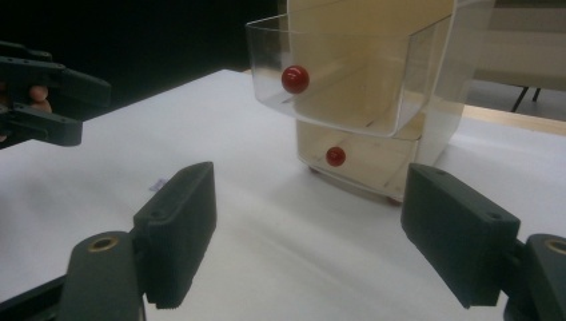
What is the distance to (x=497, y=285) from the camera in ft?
0.22

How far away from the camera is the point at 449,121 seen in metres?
0.28

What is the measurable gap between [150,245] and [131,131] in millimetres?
430

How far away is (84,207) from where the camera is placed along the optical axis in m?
0.30

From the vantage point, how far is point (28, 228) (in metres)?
0.28

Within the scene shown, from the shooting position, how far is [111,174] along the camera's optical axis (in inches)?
13.74

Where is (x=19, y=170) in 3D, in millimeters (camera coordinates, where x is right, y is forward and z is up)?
(-335, 367, -13)

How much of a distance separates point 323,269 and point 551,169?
0.918ft

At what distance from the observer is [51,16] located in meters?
0.48

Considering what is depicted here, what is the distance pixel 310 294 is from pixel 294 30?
0.21m

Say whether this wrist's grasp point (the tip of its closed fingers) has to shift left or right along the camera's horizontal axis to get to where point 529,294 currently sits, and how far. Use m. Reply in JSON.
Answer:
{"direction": "right", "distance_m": 0.042}

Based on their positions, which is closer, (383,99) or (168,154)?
(383,99)

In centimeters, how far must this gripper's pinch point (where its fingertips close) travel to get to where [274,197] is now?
19.1

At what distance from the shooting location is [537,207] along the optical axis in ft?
0.87

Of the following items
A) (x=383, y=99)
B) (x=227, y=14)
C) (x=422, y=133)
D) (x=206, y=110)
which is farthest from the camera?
(x=227, y=14)

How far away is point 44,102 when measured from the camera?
26.9 cm

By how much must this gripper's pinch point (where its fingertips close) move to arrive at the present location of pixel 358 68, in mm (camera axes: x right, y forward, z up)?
(33, 49, 57)

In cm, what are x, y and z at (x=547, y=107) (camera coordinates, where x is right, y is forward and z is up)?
(175.5, 190.6, 34.7)

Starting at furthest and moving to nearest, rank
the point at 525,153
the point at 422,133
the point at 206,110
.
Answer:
the point at 206,110 > the point at 525,153 > the point at 422,133

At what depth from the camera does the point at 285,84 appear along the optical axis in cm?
17.7

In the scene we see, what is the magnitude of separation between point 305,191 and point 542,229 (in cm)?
20.8

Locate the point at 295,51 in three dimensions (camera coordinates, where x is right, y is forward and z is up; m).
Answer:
(0.008, 0.178, 0.067)

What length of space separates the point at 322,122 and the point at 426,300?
0.473ft

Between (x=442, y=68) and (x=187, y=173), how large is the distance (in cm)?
18.5

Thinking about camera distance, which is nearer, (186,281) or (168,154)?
(186,281)

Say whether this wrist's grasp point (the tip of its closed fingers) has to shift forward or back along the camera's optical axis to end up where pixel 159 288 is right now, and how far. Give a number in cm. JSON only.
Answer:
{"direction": "back", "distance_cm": 4.5}
